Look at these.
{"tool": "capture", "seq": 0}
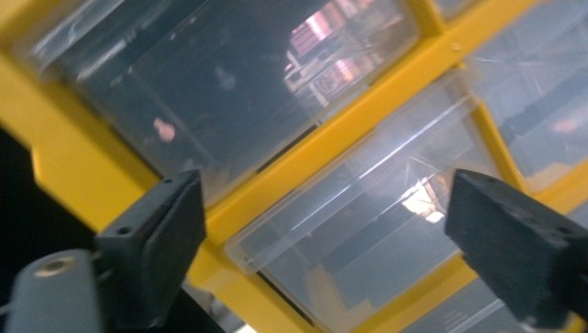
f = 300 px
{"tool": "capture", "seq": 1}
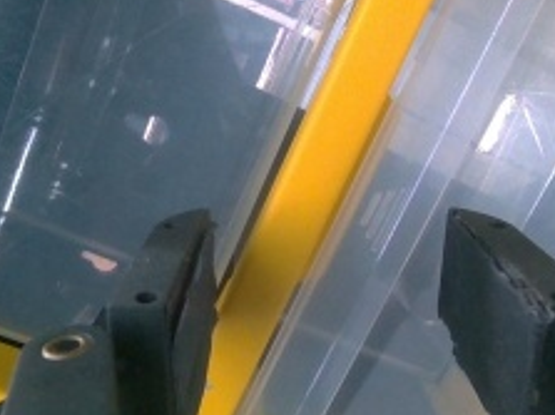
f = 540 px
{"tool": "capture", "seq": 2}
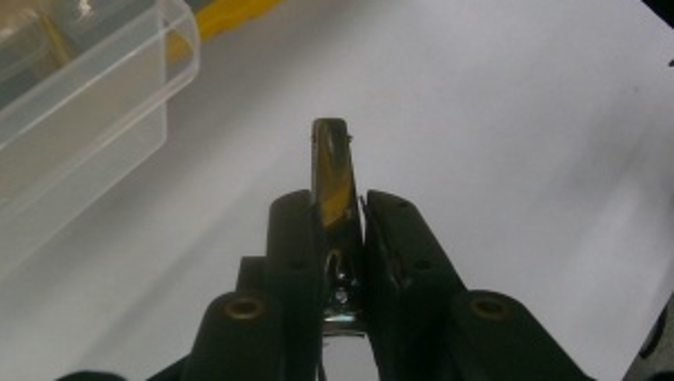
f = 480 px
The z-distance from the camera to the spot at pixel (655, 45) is 44 centimetres.
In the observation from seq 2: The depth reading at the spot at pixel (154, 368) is 26 centimetres.
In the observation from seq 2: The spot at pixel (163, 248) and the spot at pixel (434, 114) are 21 centimetres apart.
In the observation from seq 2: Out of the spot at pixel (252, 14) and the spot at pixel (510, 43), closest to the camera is the spot at pixel (252, 14).
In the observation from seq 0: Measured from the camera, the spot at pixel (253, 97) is 11 centimetres away.
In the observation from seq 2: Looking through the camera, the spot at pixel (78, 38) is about 20 centimetres away.
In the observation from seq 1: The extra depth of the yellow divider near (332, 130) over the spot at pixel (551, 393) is 3 centimetres.
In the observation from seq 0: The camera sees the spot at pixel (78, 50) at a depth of 10 centimetres.
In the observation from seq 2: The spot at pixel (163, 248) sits 27 centimetres from the camera.
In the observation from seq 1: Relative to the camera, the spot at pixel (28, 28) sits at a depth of 10 centimetres.
